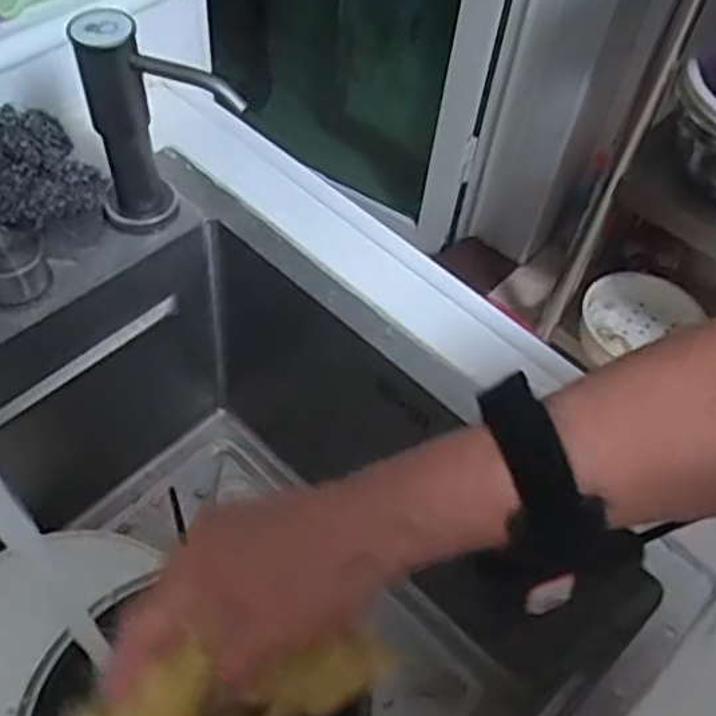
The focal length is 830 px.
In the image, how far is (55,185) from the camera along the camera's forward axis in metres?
0.506

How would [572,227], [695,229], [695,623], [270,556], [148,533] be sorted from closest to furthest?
[270,556]
[695,623]
[148,533]
[695,229]
[572,227]

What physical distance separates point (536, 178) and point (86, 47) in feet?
4.354

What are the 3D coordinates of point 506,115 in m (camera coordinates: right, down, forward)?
(0.276, -0.450, 1.531)

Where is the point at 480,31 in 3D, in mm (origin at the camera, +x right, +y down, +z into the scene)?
(203, -543, 1368)

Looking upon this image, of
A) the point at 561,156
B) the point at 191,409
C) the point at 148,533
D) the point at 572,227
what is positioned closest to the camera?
the point at 148,533

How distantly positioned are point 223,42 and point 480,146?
3.328ft

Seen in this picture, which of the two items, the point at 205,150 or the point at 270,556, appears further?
the point at 205,150

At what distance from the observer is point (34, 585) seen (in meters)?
0.585

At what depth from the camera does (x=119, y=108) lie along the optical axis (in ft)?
1.558

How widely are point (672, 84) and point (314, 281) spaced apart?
859 millimetres

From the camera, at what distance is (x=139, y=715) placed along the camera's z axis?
1.097ft

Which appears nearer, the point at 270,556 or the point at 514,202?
the point at 270,556

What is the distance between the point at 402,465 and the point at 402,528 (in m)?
0.024

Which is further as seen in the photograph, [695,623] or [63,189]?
[63,189]

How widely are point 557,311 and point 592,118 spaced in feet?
1.148

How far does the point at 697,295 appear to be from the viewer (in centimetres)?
165.4

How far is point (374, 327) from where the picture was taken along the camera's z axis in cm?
51.1

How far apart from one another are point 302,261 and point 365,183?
161.8 centimetres

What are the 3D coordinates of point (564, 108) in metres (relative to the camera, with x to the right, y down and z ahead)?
(0.367, -0.443, 1.469)

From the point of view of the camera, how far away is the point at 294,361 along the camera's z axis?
693mm

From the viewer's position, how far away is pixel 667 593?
0.426 metres

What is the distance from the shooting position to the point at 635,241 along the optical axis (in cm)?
159.7
